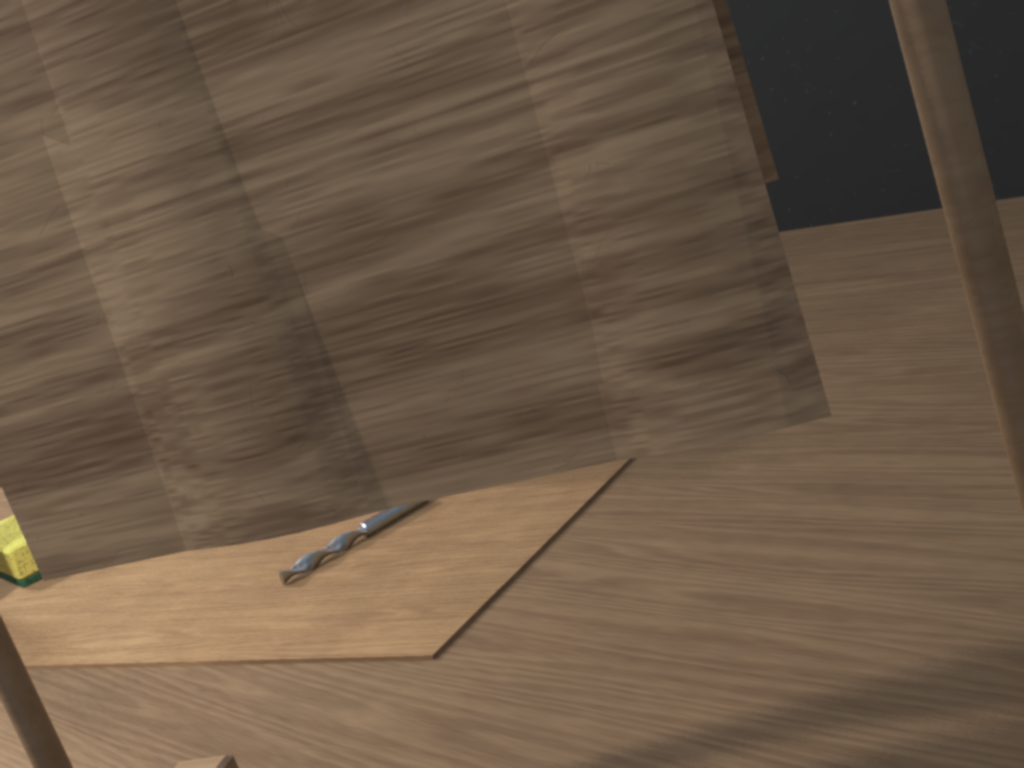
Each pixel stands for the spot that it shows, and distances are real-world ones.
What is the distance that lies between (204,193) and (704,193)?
15.0cm

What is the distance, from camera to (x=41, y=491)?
0.458m

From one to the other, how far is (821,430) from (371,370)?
42.5 cm

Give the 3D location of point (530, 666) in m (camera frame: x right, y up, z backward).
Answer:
(0.008, -0.128, -0.605)

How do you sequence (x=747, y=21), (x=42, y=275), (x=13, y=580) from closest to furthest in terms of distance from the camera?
(x=42, y=275) → (x=13, y=580) → (x=747, y=21)

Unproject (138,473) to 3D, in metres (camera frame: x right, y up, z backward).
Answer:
(-0.124, -0.030, -0.443)

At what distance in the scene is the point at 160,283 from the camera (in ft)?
1.356

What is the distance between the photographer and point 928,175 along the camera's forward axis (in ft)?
3.879

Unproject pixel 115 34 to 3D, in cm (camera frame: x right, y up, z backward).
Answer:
(-11.7, 10.3, -39.2)

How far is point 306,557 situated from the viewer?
0.821 m

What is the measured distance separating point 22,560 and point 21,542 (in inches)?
0.55

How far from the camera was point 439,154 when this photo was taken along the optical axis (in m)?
0.374

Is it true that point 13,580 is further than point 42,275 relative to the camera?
Yes

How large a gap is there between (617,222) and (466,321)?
0.181ft

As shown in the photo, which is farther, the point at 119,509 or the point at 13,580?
the point at 13,580

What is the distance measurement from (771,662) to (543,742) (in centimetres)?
9.7

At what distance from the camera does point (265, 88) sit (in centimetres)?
38.4

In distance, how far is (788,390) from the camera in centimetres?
36.3

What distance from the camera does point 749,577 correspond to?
0.616 m

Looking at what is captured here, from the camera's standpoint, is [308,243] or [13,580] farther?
[13,580]

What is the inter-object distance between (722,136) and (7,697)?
344mm

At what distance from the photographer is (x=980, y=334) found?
35.4 centimetres

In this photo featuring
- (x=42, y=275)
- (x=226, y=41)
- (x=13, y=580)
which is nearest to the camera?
(x=226, y=41)
